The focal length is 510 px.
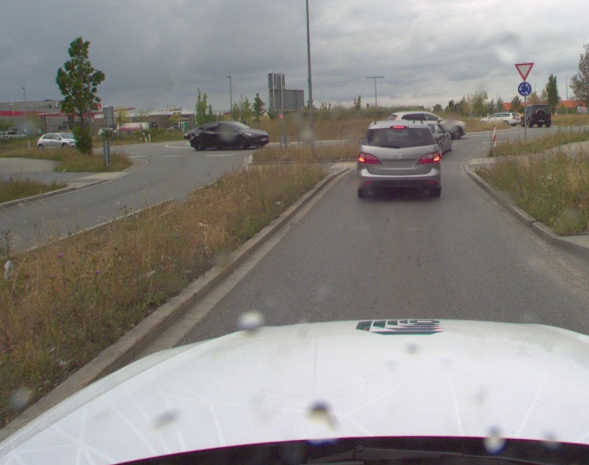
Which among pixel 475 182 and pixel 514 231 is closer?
pixel 514 231

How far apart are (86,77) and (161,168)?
10060 millimetres

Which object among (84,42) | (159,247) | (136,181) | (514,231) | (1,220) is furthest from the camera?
(84,42)

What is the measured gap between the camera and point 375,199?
10.2m

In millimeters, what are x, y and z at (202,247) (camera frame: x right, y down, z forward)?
(-998, 131, 6474)

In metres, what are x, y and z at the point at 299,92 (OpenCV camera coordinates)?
(0.29, -5.94, 21.93)

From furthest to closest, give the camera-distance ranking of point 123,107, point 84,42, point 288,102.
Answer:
1. point 123,107
2. point 84,42
3. point 288,102

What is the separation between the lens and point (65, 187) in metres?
15.9

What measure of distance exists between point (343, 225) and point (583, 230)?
3.48 metres

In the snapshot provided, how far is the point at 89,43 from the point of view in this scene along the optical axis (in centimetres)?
2678

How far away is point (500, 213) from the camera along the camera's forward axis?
8352 millimetres

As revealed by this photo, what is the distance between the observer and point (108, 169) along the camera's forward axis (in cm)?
2084

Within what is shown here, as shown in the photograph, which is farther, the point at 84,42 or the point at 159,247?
the point at 84,42

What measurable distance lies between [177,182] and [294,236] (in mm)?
9147

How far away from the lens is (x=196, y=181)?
15654 millimetres

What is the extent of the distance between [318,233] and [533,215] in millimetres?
3318

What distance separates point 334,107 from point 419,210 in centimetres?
3630

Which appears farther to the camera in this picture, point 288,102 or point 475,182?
point 288,102

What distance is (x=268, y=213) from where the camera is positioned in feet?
26.5

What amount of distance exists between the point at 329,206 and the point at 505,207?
3263mm

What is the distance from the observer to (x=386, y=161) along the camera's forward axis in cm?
980

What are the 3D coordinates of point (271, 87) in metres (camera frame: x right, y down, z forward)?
(-0.87, -5.87, 21.00)

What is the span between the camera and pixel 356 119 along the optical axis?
36.0 m
